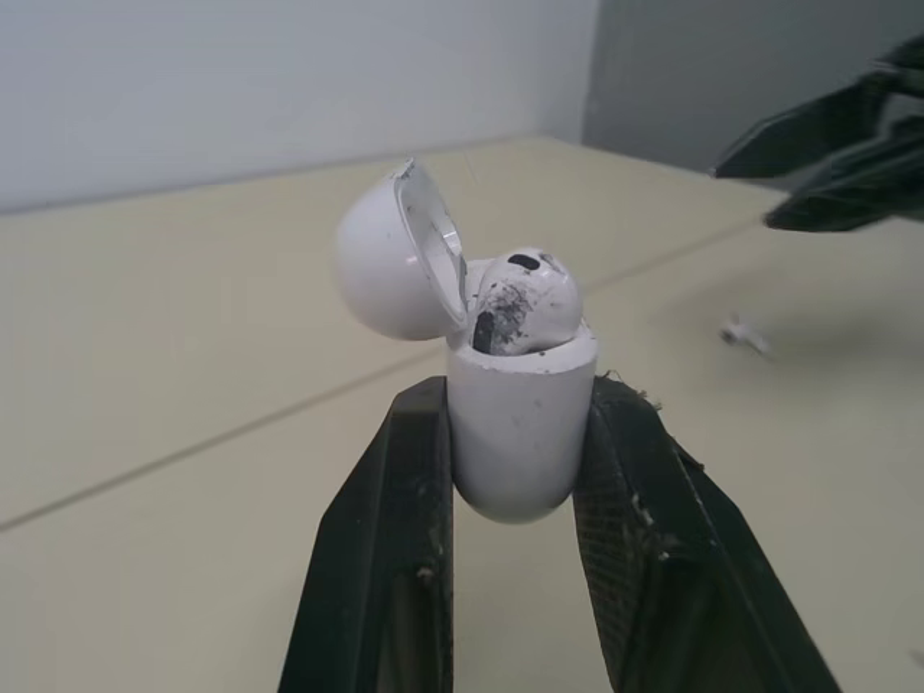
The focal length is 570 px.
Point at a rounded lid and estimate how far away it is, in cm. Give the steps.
Location: (399, 249)
Endpoints: (380, 182), (417, 340)
Size in the image = sqrt((417 - 380)^2 + (340 - 182)^2) = 162 px
True size: about 2.0 cm
Depth = focal length * true size / size in the image = 570 * 2.0 / 162 = 7.0 cm
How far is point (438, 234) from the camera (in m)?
0.074
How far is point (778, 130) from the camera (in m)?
0.251
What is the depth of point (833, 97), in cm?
24.2
